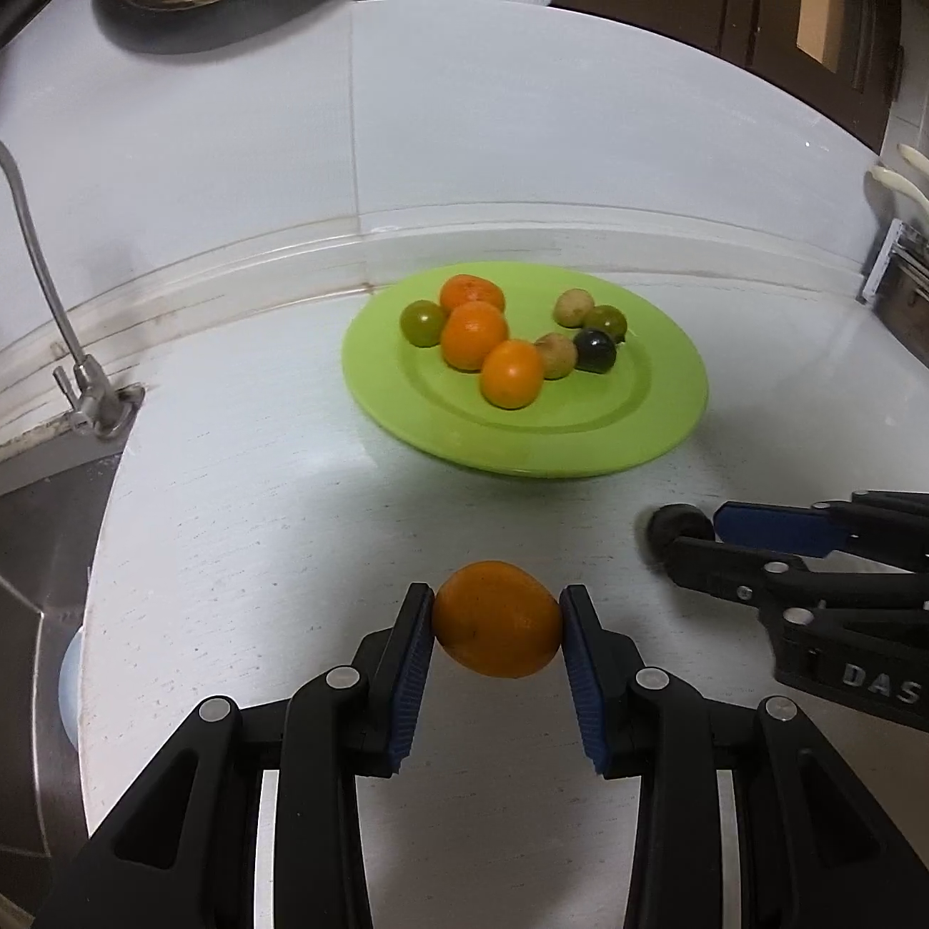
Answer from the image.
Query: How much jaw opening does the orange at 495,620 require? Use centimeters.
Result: Close to 3.4 centimeters.
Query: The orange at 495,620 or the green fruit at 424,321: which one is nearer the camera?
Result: The orange, it seems.
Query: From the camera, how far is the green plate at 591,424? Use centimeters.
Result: Around 22.3 centimeters.
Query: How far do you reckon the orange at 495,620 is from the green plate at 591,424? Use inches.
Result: The distance is about 5.7 inches.
